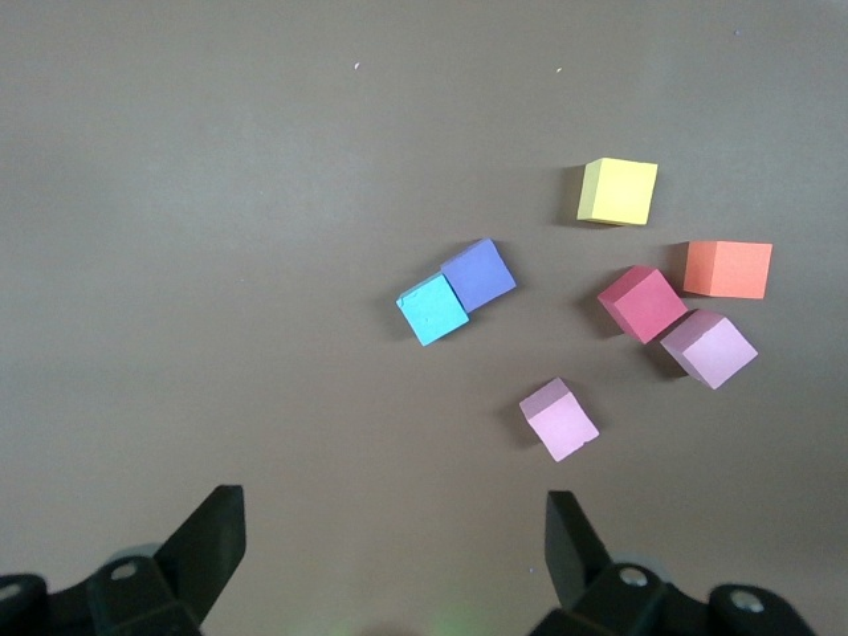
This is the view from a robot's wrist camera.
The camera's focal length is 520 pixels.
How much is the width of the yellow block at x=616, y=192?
70 mm.
